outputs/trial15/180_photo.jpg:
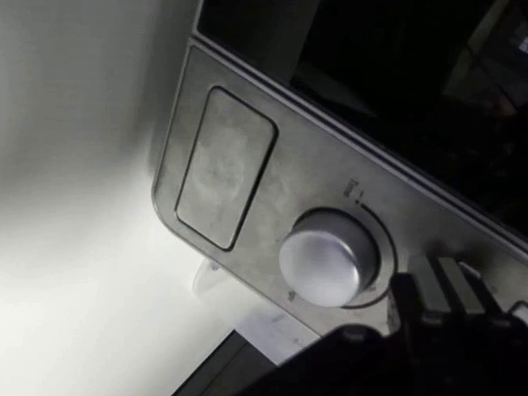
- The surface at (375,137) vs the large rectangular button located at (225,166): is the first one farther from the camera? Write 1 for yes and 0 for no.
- 0
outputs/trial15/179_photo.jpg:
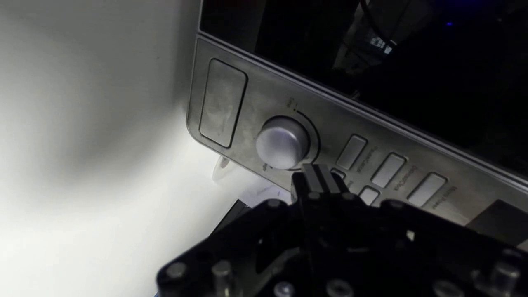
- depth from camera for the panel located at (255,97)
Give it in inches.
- Measured from the camera, the panel located at (255,97) is 7.4 inches away.
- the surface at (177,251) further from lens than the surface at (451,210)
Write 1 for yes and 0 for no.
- 1
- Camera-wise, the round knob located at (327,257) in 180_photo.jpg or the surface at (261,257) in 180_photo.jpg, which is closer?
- For the round knob located at (327,257) in 180_photo.jpg versus the surface at (261,257) in 180_photo.jpg, closer to the camera is the round knob located at (327,257) in 180_photo.jpg.
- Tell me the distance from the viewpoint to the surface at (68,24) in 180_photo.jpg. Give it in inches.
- The surface at (68,24) in 180_photo.jpg has a depth from the camera of 7.2 inches.
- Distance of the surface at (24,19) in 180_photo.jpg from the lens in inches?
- The camera sees the surface at (24,19) in 180_photo.jpg at a depth of 6.6 inches.
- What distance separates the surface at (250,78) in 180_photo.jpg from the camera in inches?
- The surface at (250,78) in 180_photo.jpg has a depth from the camera of 7.5 inches.
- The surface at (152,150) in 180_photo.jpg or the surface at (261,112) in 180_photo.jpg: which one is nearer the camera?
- Of the surface at (152,150) in 180_photo.jpg and the surface at (261,112) in 180_photo.jpg, the shallower in depth is the surface at (261,112) in 180_photo.jpg.
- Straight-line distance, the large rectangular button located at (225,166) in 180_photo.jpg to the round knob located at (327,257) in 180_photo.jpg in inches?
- The direct distance between the large rectangular button located at (225,166) in 180_photo.jpg and the round knob located at (327,257) in 180_photo.jpg works out to 2.0 inches.
